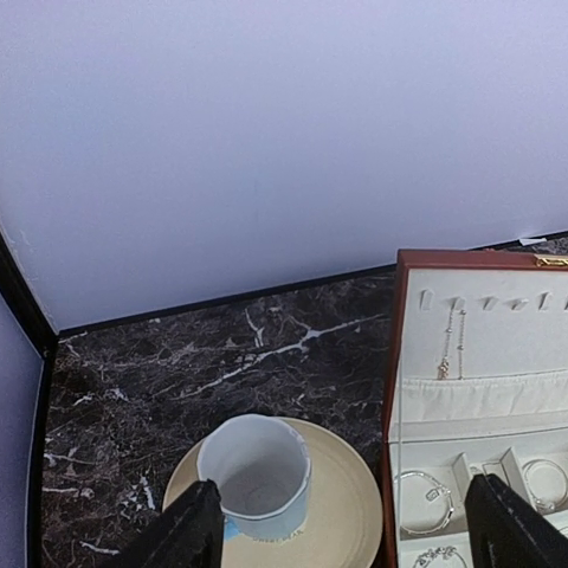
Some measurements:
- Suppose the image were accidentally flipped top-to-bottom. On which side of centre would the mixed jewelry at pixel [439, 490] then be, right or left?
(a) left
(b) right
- b
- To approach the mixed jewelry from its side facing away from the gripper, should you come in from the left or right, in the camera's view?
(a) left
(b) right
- b
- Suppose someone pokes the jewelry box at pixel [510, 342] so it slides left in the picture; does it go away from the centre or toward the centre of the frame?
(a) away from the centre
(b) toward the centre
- b
